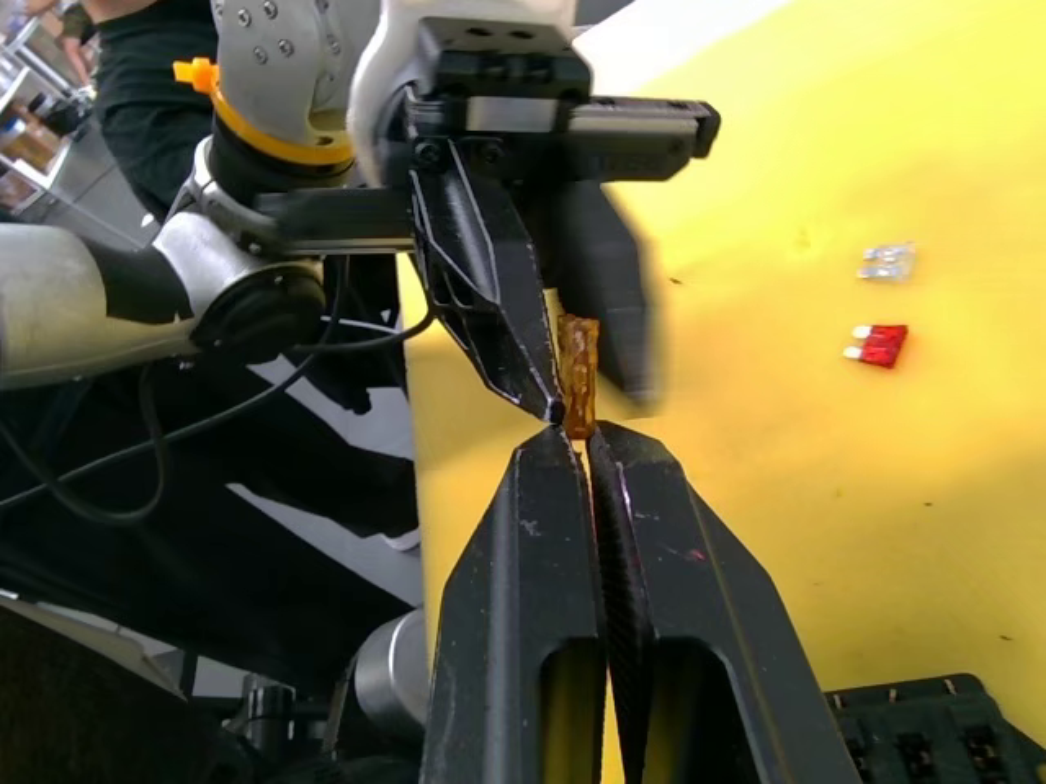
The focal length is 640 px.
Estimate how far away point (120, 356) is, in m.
0.25
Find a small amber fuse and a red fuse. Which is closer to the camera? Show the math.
Small amber fuse: pixel (577, 379), depth ≈ 10.1 cm
Red fuse: pixel (880, 345), depth ≈ 23.8 cm
Depths: 10.1 < 23.8
Closer to the camera: small amber fuse
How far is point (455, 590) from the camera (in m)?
0.07
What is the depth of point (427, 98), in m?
0.13
